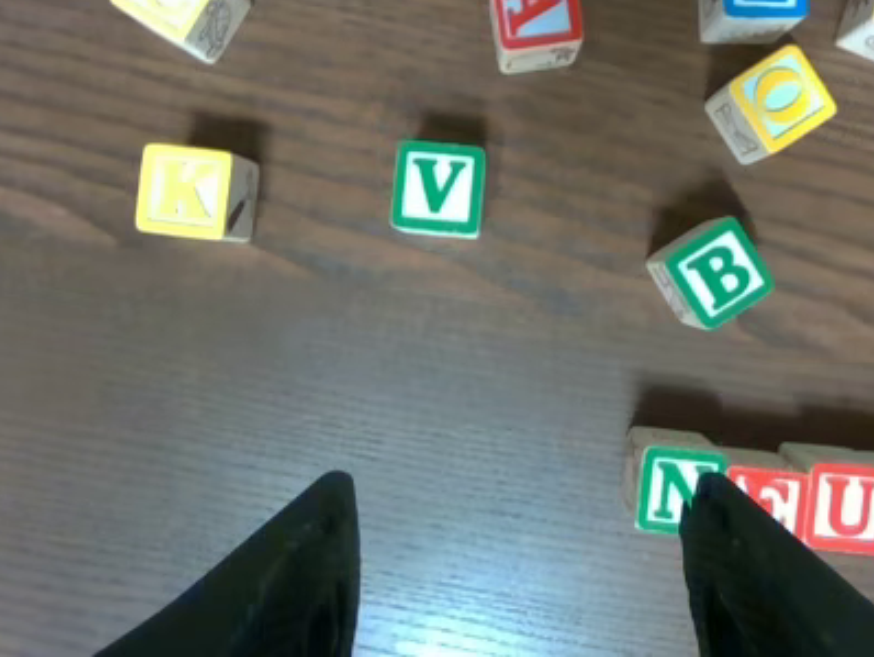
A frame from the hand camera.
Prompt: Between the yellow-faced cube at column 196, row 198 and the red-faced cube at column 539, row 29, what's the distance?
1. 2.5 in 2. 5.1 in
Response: 2

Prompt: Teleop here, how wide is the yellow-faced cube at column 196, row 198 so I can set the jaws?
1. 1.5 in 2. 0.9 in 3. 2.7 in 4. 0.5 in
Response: 1

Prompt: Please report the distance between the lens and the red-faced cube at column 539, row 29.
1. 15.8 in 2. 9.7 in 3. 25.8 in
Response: 2

